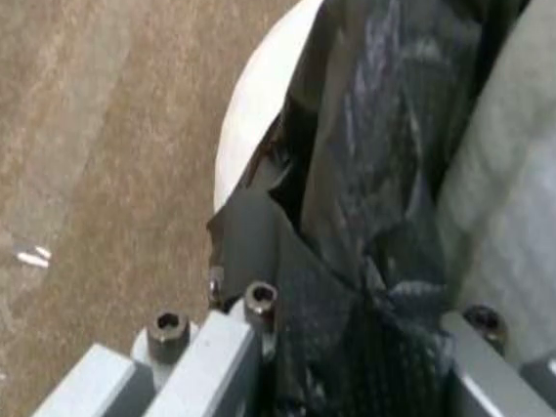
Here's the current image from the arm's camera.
(1) Please tell me the depth of the point at <74, 13> as seen from the camera. Use m. A rough figure will do.
Solution: 0.45 m
(2) Camera-to-point at <187, 225> range in m? A rough figure will do.
Solution: 0.41 m
(3) Tell me how far into the scene the point at <104, 312> sits, measured from the camera. Use m. A rough figure will do.
Solution: 0.37 m
(4) Does the point at <147, 135> sit beyond the 1 m mark from the camera?
Solution: Nope
(5) Please tell me the depth of the point at <9, 414> as seen from the camera. Use m. A rough figure will do.
Solution: 0.34 m
(6) From the point at <9, 414>, how far is the point at <147, 135> in m? A rough figure will do.
Solution: 0.20 m
